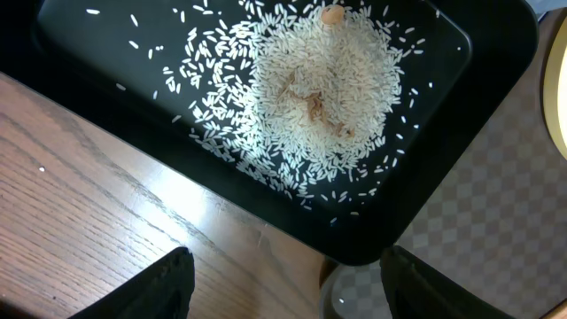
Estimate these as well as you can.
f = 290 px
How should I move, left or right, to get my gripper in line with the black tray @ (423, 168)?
right

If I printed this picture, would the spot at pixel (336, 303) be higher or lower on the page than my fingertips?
lower

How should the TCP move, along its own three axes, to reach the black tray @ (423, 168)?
right: 9.7 cm, down: 2.1 cm and forward: 10.7 cm

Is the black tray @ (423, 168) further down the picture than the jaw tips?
no

